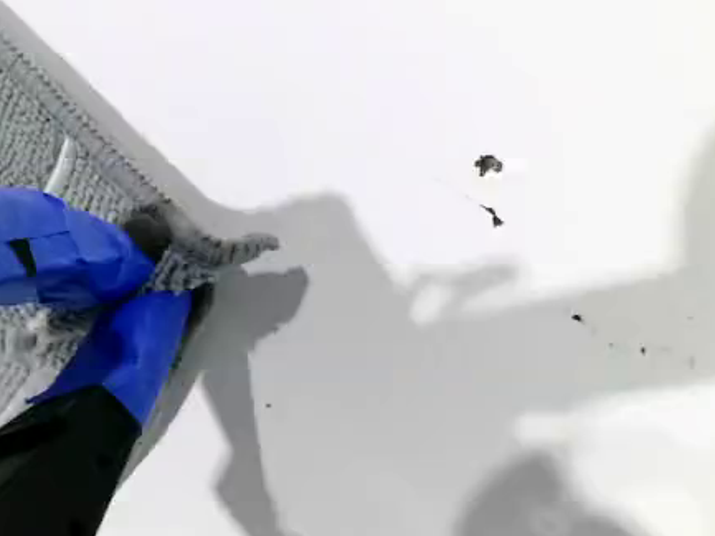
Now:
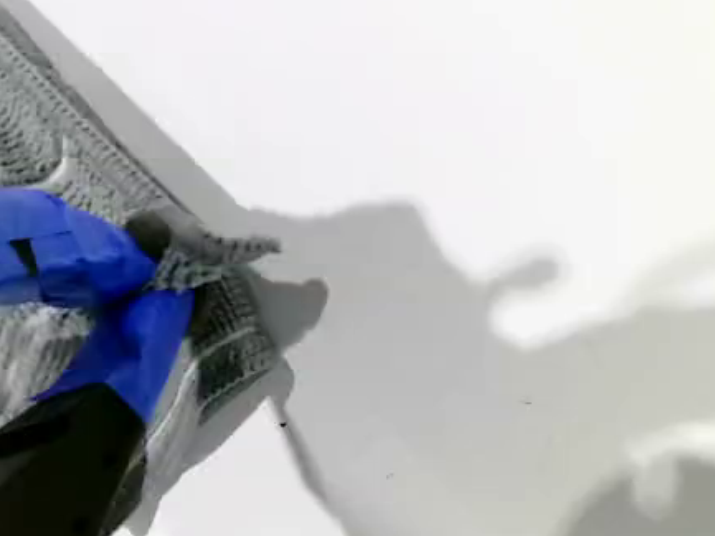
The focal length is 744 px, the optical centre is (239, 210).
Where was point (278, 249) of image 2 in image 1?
moved
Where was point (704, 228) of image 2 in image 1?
out of view
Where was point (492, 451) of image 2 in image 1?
out of view
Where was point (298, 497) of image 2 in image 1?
out of view
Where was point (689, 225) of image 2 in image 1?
out of view
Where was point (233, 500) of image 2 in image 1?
out of view
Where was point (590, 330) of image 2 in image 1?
out of view
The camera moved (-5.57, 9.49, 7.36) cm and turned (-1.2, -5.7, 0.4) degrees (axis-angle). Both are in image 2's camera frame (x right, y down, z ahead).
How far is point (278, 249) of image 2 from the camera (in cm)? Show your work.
In image 1: it moved, so can't triangulate
Depth by eye ~ 14.4 cm
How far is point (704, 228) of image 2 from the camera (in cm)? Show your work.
In image 1: out of view, so can't triangulate
Depth by eye ~ 10.7 cm
